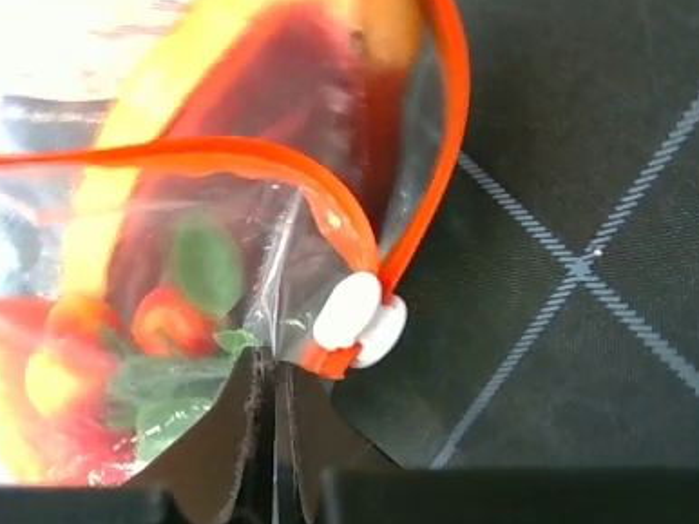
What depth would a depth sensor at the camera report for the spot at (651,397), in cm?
13.9cm
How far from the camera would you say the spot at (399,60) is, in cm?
15.4cm
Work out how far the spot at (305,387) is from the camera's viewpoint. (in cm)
12.1cm
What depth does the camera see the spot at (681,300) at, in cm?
13.5cm
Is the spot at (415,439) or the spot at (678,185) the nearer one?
the spot at (678,185)
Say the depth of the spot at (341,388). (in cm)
21.2cm
